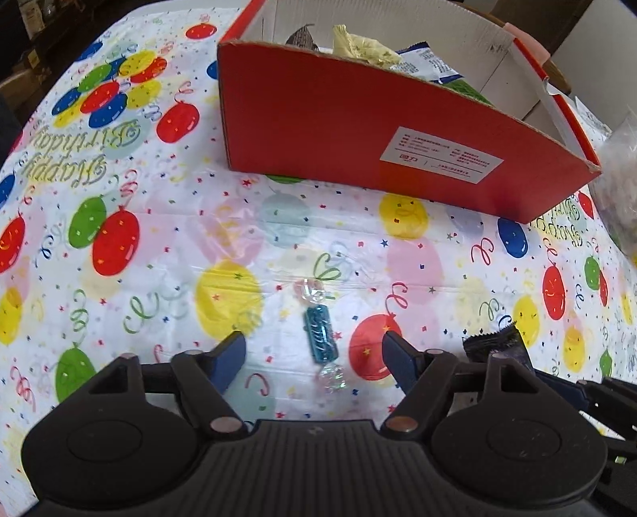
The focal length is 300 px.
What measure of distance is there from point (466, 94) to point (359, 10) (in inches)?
5.89

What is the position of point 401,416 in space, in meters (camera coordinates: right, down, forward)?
(0.020, 0.038, 0.063)

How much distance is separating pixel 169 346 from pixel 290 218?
115mm

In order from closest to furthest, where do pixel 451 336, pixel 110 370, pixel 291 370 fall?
pixel 110 370 → pixel 291 370 → pixel 451 336

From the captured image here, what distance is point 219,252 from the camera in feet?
0.61

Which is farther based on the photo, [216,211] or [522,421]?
[216,211]

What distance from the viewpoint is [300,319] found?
180 millimetres

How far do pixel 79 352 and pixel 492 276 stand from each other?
31.2 centimetres

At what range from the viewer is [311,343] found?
6.90 inches

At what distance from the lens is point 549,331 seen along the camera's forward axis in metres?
0.21

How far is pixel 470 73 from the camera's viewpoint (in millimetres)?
293

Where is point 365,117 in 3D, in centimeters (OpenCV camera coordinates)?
(2.6, -7.8, 15.1)

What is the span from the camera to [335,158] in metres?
0.19

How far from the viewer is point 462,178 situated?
195 millimetres

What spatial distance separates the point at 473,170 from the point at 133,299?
242 millimetres

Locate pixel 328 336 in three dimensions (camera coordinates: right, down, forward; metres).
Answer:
(0.006, 0.047, 0.176)

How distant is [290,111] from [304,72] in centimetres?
3.0

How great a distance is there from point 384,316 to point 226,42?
0.596 ft

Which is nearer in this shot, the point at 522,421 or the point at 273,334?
the point at 522,421

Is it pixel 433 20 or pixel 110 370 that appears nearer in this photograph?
pixel 110 370

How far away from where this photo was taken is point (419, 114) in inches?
5.63

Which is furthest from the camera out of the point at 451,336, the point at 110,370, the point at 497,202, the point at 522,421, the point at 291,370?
the point at 497,202

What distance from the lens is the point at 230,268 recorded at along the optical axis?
183 mm
